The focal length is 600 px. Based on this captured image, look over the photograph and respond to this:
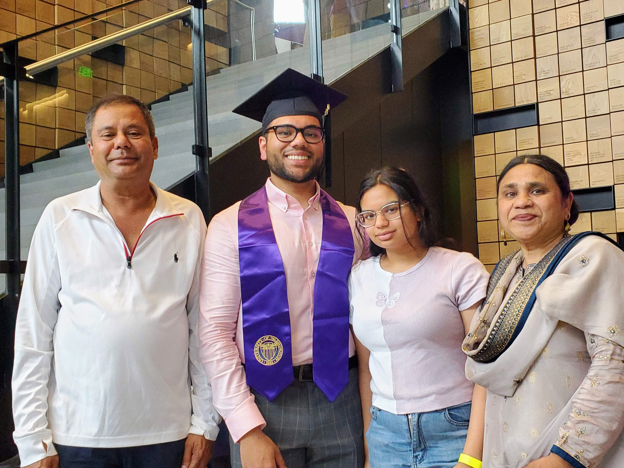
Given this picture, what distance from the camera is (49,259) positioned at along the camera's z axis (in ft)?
4.85

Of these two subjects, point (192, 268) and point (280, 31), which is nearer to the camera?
point (192, 268)

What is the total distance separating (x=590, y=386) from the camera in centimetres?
114

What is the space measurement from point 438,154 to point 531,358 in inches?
148

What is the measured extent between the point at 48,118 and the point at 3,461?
1.28 m

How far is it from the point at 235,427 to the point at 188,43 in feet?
5.98

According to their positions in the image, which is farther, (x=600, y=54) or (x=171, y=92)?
(x=600, y=54)

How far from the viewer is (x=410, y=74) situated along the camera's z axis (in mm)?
3986

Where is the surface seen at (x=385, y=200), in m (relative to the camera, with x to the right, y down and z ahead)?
(0.19, -0.09, 1.56)

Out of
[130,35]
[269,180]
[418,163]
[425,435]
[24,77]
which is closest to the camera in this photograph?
[425,435]

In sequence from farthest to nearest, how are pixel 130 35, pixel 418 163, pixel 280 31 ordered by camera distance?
pixel 418 163 → pixel 280 31 → pixel 130 35

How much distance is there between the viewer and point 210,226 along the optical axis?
1.70m

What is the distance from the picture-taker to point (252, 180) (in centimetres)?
268

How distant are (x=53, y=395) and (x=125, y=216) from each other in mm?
476

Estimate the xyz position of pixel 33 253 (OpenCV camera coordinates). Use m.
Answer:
(-0.70, 0.05, 1.49)

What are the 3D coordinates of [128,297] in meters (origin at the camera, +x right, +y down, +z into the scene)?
(-0.45, 0.15, 1.46)

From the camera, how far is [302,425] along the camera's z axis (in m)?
1.55

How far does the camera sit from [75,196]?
156 cm

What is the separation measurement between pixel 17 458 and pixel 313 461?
1137mm

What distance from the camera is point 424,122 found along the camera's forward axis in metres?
4.70

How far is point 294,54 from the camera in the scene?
3.17m

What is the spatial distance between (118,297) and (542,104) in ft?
10.6

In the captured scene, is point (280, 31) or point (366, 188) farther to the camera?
point (280, 31)
